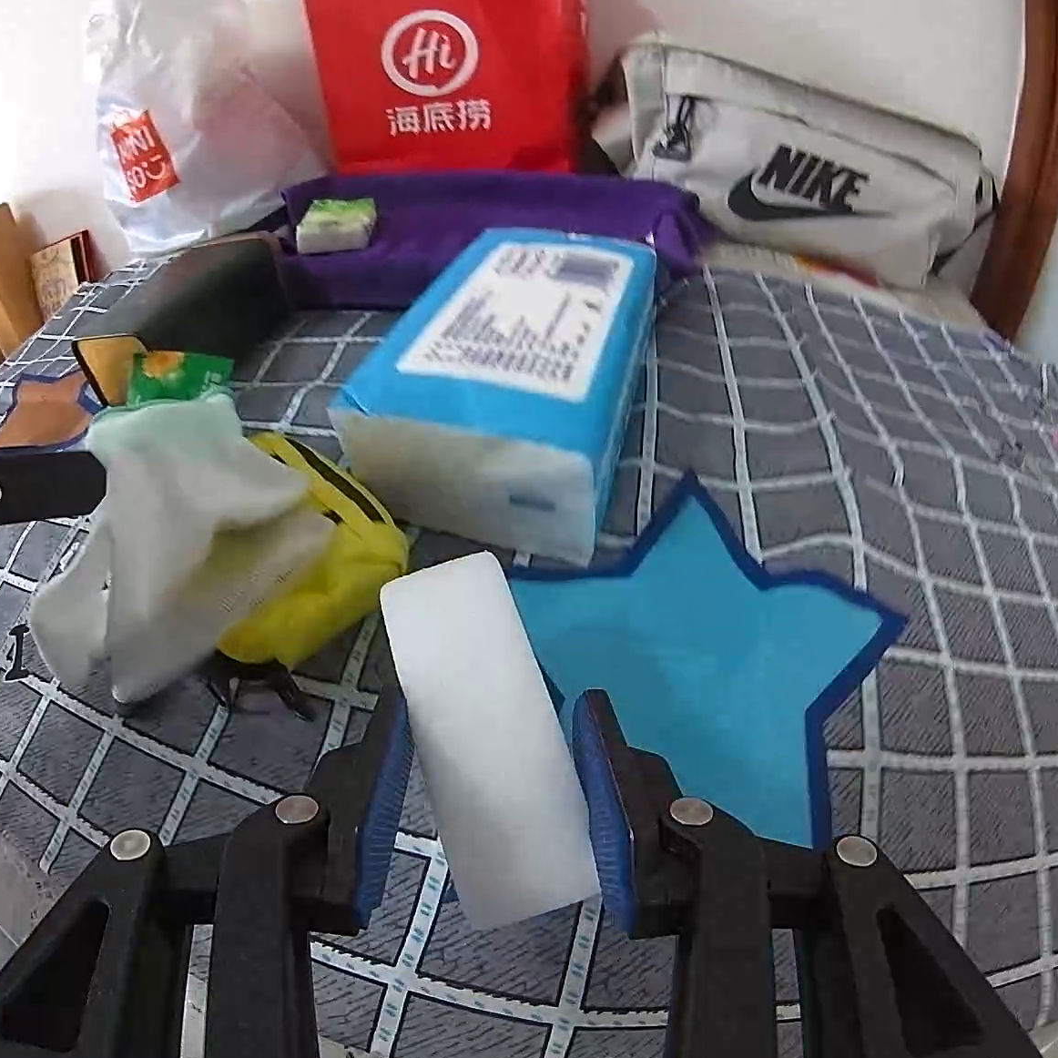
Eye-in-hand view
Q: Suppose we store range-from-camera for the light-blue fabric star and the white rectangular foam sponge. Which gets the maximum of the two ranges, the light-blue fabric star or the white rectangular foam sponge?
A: The light-blue fabric star.
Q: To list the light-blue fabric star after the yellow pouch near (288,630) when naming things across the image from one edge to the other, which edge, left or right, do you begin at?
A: Left.
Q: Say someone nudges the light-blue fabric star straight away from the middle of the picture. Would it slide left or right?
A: Right.
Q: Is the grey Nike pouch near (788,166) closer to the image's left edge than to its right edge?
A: No.
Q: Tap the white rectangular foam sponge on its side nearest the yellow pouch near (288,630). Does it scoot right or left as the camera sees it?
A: Right.
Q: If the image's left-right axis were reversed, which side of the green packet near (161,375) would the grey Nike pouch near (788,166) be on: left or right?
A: Left.
